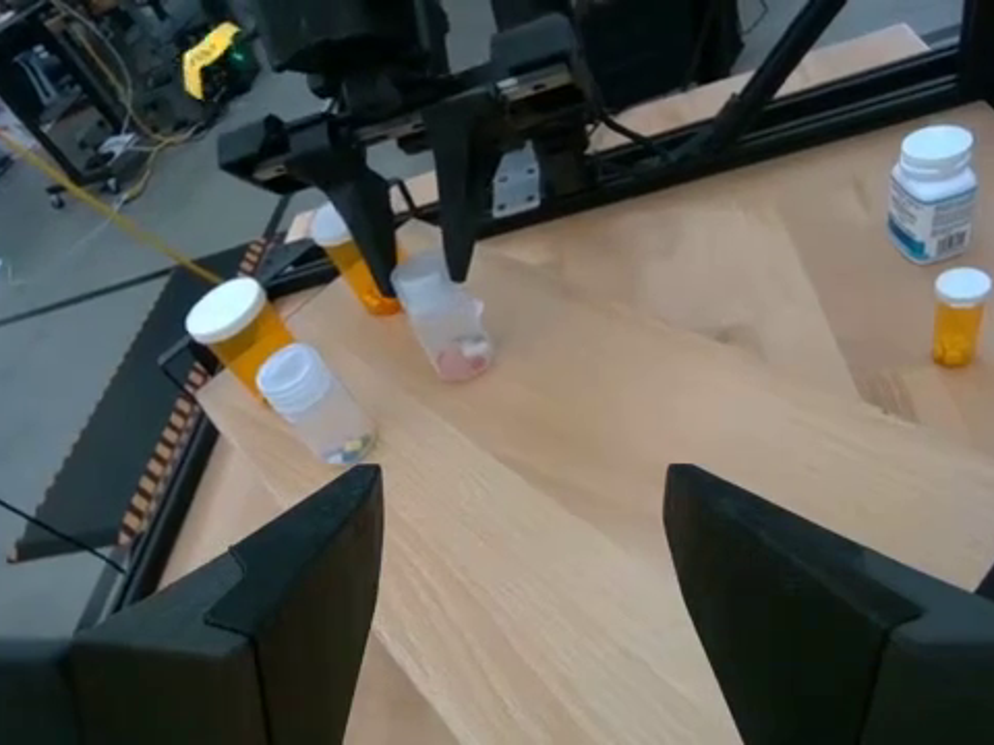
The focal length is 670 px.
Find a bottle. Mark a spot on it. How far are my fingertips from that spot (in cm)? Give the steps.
Where the fingertips would meet: pixel (537, 495), depth ≈ 11.0 cm
Bottle: pixel (932, 185), depth ≈ 43.6 cm
Forward = object depth - fingertip depth = 43.6 - 11.0 = 32.6 cm
Right of the fingertips ≈ 29.1 cm
Down from the fingertips ≈ -14.6 cm
Distance = √(forward² + right² + down²) = √(32.6² + 29.1² + (-14.6)²) = 46.1 cm
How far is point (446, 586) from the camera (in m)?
0.28
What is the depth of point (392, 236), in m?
0.34
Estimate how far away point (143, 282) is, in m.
3.03
